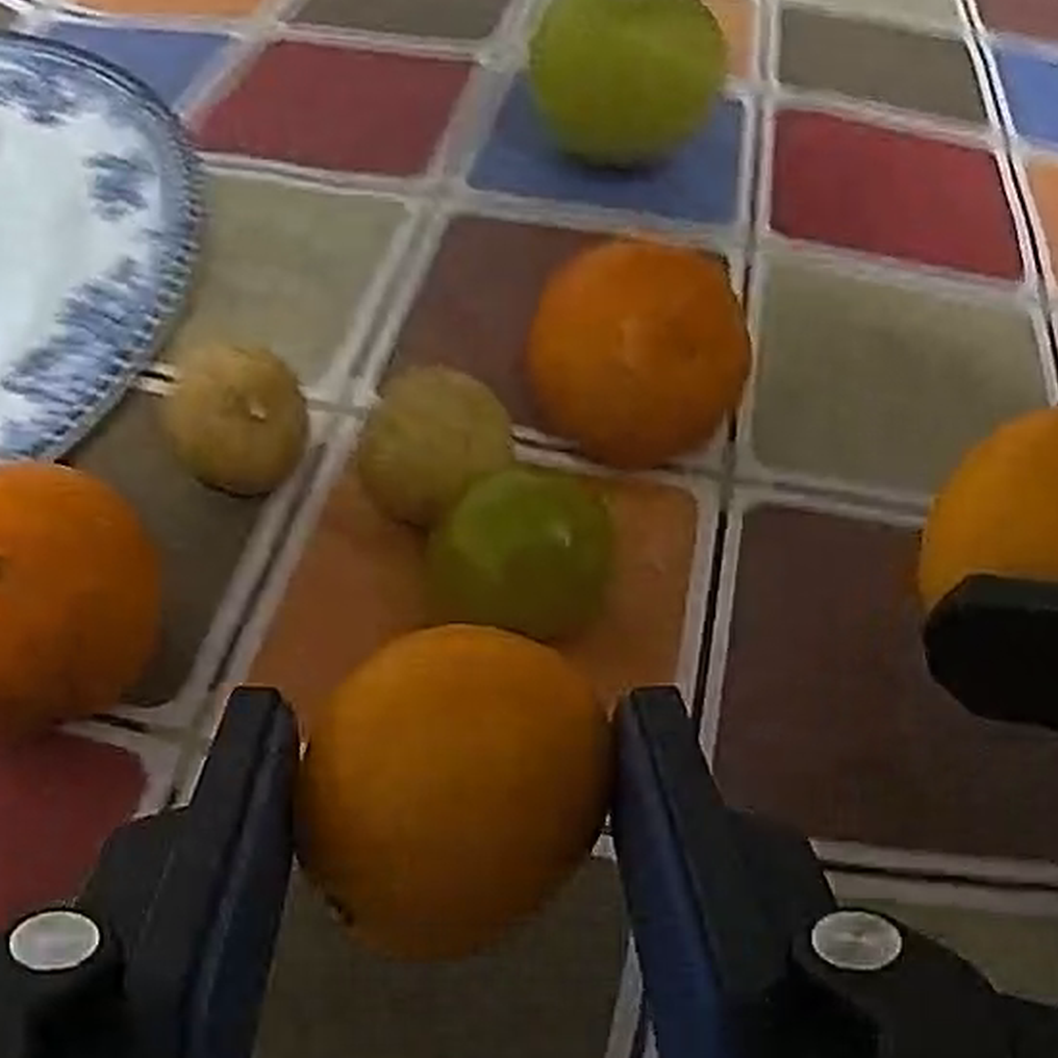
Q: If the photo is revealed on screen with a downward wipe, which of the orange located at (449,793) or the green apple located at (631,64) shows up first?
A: the green apple
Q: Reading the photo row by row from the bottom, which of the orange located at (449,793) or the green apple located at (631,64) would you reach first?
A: the orange
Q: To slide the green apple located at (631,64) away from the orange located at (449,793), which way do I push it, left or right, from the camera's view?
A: right
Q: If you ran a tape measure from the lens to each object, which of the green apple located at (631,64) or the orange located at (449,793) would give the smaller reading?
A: the orange
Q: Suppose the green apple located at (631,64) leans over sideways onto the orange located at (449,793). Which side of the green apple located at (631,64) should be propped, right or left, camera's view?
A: left
